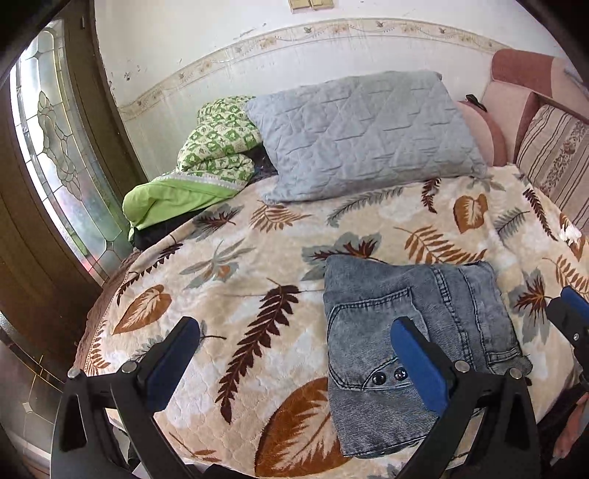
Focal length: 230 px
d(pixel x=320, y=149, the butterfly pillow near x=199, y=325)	Not in this picture.
